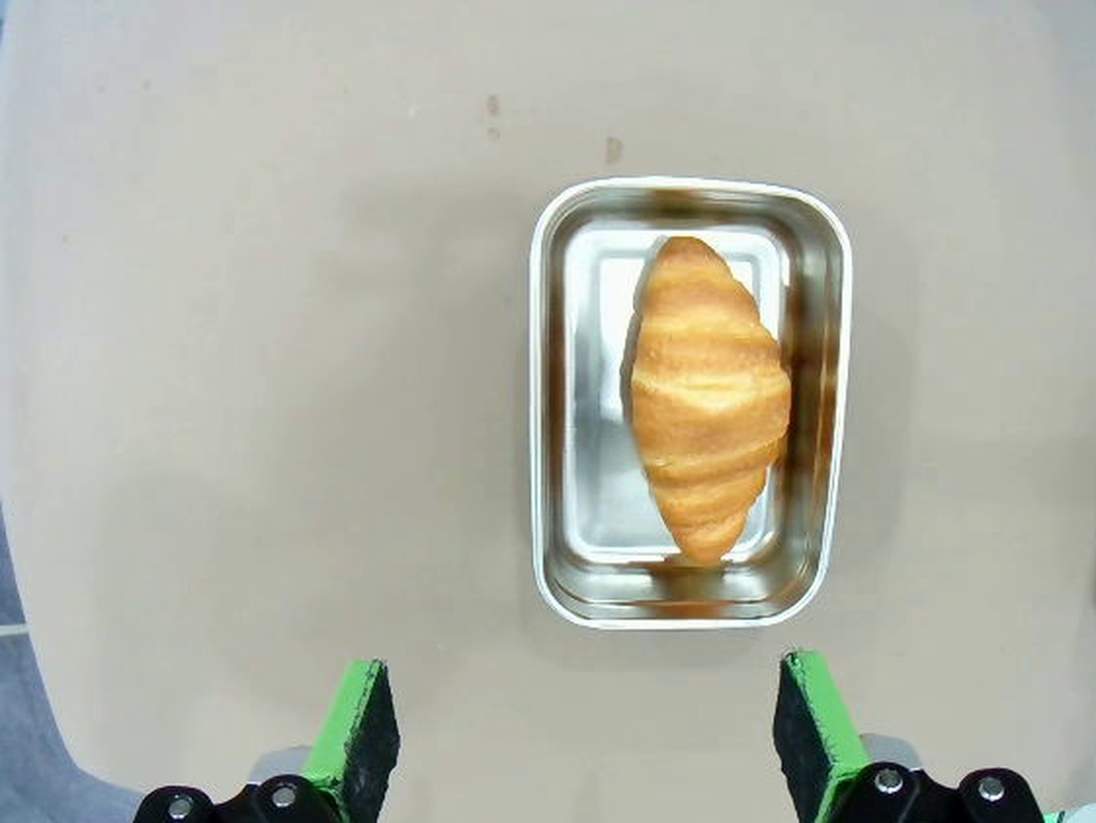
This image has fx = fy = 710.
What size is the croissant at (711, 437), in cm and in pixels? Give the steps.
Real size ≈ 14.0 cm
Edges: (711, 251), (711, 563)
Apparent size = 563 − 251 = 312 px
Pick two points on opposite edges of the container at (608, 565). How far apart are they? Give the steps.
Real size ≈ 12.9 cm
Edges: (530, 403), (843, 403)
Apparent size = 843 − 530 = 313 px
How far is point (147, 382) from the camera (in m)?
0.33
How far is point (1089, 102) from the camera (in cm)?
27.0
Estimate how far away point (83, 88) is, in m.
0.28
